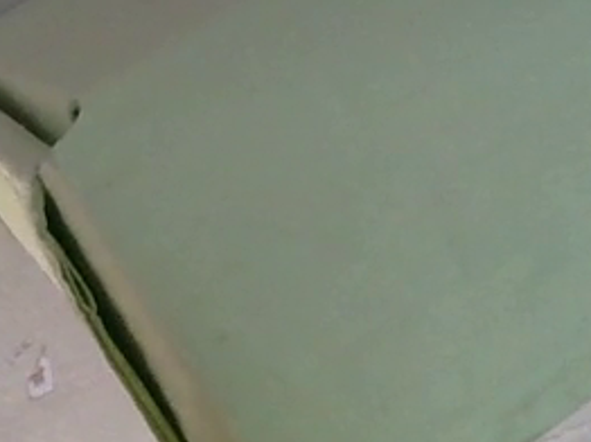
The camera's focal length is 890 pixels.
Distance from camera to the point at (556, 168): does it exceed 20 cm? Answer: no
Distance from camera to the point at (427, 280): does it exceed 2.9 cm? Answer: yes
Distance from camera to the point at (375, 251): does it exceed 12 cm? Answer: no
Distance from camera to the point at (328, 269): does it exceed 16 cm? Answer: no
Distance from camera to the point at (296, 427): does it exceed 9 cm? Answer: no
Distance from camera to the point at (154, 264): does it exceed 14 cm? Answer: no
